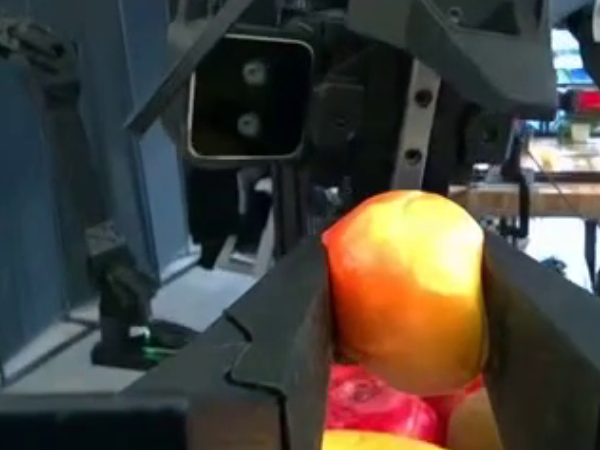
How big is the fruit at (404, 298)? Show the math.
True size ≈ 2.7 cm
Edge pixels: (402, 192), (406, 389)
Size in pixels = sqrt((406 - 402)^2 + (389 - 192)^2) = 197 px
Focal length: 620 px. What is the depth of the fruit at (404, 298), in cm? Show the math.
Depth = focal length * true size / size in pixels = 620 * 2.7 / 197 = 8.5 cm
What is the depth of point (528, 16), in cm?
16.8
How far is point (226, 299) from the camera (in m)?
3.127
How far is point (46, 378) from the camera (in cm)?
248.0
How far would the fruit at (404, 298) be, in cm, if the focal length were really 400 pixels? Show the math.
Depth = focal length * true size / size in pixels = 400 * 2.7 / 197 = 5.5 cm
